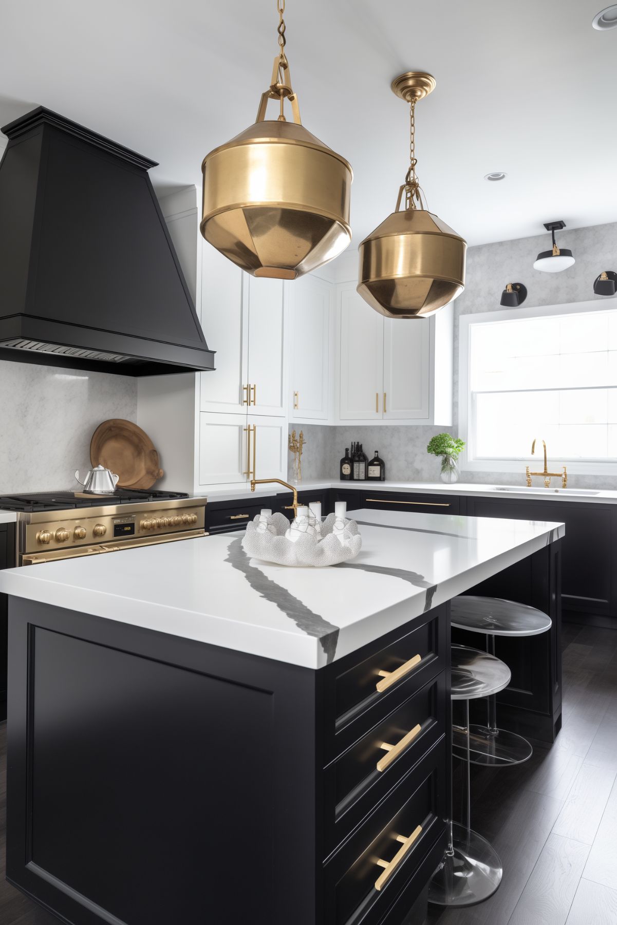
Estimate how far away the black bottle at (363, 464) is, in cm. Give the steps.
Edges: (361, 444), (360, 480)
Real size ~ 31.8 cm
Size in the image = sqrt((361 - 360)**2 + (480 - 444)**2) = 36 px
Focal length ~ 610 px
Distance = focal length * real size / size in the image = 610 * 31.8 / 36 = 538.8 cm
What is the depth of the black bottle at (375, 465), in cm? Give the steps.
Edges: (376, 450), (376, 480)
Real size ~ 26.5 cm
Size in the image = 480 - 450 = 30 px
Distance = focal length * real size / size in the image = 610 * 26.5 / 30 = 538.8 cm
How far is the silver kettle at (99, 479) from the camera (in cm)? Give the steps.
Edges: (75, 478), (119, 478)
Real size ~ 24.2 cm
Size in the image = 119 - 75 = 44 px
Distance = focal length * real size / size in the image = 610 * 24.2 / 44 = 335.5 cm
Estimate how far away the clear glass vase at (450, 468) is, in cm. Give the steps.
Edges: (450, 456), (449, 484)
Real size ~ 21.7 cm
Size in the image = sqrt((450 - 449)**2 + (484 - 456)**2) = 28 px
Distance = focal length * real size / size in the image = 610 * 21.7 / 28 = 472.8 cm
